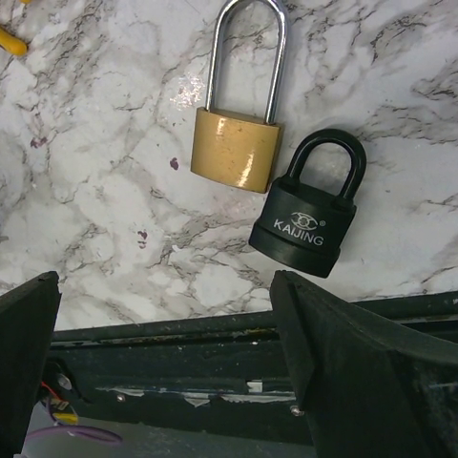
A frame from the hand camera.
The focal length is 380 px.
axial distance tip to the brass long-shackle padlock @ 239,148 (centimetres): 11.2
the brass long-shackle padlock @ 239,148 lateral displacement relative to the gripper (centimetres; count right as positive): +4.2
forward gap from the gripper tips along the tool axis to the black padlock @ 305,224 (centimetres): 6.9
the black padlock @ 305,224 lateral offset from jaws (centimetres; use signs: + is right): +8.1
